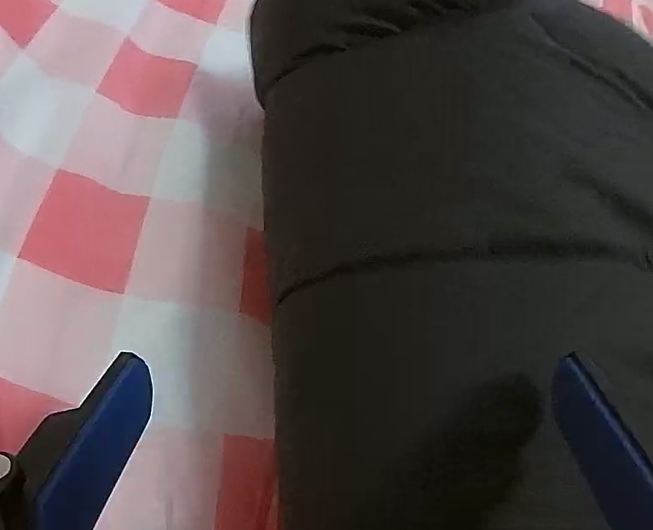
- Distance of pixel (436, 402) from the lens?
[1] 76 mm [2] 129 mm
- 2
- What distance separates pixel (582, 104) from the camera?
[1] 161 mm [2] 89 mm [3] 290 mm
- 1
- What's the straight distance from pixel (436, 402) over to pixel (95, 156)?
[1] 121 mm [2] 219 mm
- 2
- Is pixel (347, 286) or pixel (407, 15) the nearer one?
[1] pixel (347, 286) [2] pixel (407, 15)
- 1
